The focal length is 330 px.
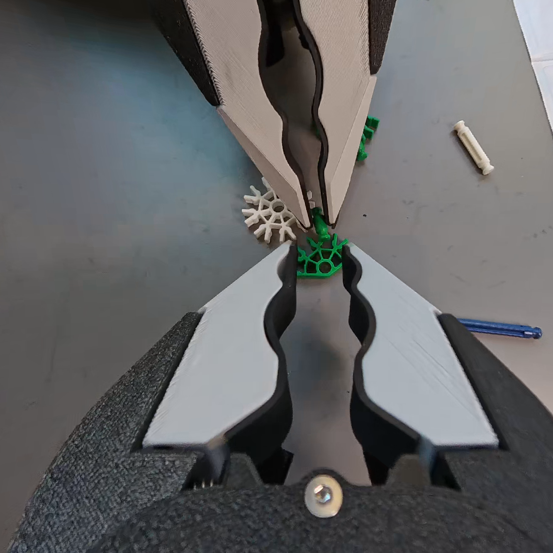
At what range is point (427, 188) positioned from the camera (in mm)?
175

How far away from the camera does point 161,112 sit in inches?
8.15

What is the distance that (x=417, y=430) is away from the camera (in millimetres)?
61

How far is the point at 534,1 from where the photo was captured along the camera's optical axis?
192 mm

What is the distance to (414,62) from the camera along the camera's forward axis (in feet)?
0.64

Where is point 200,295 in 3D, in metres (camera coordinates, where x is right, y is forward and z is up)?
(-0.037, 0.178, -0.010)

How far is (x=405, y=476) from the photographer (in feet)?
0.18

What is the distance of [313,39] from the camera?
12.3cm

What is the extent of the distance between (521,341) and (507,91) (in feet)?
0.48

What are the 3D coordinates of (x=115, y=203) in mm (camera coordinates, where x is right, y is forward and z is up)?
(-84, 197, 39)

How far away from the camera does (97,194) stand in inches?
7.85

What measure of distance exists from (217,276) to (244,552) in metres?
0.14

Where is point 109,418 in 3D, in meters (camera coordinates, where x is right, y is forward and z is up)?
(-0.032, 0.072, -0.029)

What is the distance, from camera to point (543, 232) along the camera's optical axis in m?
0.16

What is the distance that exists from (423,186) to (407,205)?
15 millimetres

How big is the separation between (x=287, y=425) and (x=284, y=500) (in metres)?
0.02

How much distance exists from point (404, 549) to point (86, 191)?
215 mm
